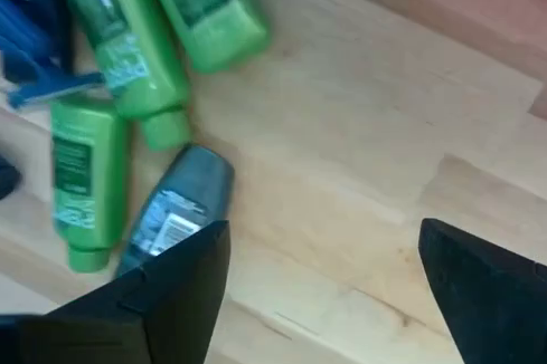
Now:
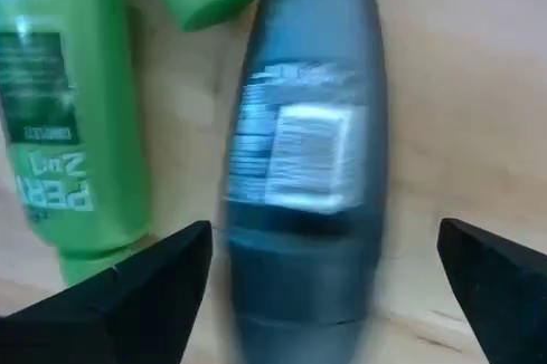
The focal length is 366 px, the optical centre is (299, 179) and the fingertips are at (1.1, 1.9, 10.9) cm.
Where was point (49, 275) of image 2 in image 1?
[57, 253]
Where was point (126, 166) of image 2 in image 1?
[113, 209]
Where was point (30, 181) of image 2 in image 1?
[61, 208]
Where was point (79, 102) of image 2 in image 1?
[94, 178]
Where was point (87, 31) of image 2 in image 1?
[105, 146]
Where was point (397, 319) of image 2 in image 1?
[254, 313]
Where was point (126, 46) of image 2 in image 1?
[124, 149]
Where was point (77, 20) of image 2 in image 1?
[101, 143]
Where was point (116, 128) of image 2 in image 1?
[111, 191]
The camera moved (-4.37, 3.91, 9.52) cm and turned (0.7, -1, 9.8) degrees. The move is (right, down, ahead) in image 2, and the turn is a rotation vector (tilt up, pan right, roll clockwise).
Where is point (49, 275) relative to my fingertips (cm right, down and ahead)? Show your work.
In image 1: (57, 253)
Lens distortion: small, but the point shifts too little to triangulate reliably
Depth by eye ~ 14.9 cm
Right of the camera ~ -10.3 cm
Down from the camera ~ 4.0 cm
Offset = (right, down, depth) - fingertips = (-10.3, 4.0, 14.9) - (1.1, 1.9, 10.9) = (-11.4, 2.1, 4.0) cm
Would the fingertips close on that exact spot? no
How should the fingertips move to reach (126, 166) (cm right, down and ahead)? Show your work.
In image 1: (113, 209)
Lens distortion: small
Corrected for the turn = (113, 209) rotated by (-0.7, 1, -9.8) degrees = (129, 244)
Disparity in y = 244 - 166 = 78 px
Pixels from centre = 244 - 179 = 65 px
Depth = (focal length * move down - pixels from centre * move ahead) / disparity = (366 * 3.91 - 65 * 9.52) / 78 = (1431.06 - 618.8) / 78 = 812.26 / 78 = 10.4 cm
Right of the camera = (x - centre x) * depth / focal length = (126 - 299) * 10.4 / 366 = -4.9 cm
Down from the camera = (y - centre y) * depth / focal length = (166 - 179) * 10.4 / 366 = -0.4 cm
Offset = (right, down, depth) - fingertips = (-4.9, -0.4, 10.4) - (1.1, 1.9, 10.9) = (-6.0, -2.3, -0.5) cm
Would the fingertips close on that exact spot? no
